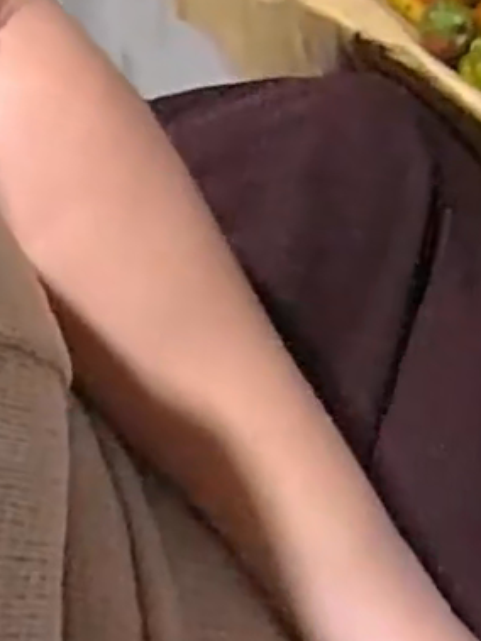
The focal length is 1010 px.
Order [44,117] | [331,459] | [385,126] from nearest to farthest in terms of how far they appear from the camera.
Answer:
[44,117] → [331,459] → [385,126]

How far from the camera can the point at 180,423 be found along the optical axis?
299 mm

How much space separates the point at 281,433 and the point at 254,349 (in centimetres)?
2.6

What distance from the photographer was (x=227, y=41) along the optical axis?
0.600 meters

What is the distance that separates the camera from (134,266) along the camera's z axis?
0.975ft

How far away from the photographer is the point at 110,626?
0.866ft

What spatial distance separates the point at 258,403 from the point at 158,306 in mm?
42

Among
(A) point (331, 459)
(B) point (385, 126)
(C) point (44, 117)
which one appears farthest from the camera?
(B) point (385, 126)

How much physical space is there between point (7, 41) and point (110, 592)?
0.152m

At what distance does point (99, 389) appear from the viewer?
30.1 centimetres

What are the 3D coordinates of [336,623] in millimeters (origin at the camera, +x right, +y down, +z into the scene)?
(27, 86, 308)

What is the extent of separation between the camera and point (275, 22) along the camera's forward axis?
0.551m

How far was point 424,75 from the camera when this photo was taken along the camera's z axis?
1.515 feet

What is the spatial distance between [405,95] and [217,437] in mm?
242

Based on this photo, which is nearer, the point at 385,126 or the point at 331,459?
the point at 331,459

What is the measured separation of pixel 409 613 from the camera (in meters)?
0.310

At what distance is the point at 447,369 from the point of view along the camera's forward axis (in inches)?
19.23

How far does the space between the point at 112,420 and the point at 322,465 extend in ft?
0.211

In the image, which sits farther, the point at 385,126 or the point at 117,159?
the point at 385,126

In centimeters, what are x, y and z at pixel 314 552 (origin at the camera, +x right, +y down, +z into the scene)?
(2.1, 6.6, 30.6)

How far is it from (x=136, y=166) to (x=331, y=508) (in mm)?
117

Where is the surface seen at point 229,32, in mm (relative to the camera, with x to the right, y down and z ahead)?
(-6, -172, 591)

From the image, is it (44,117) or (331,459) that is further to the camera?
(331,459)
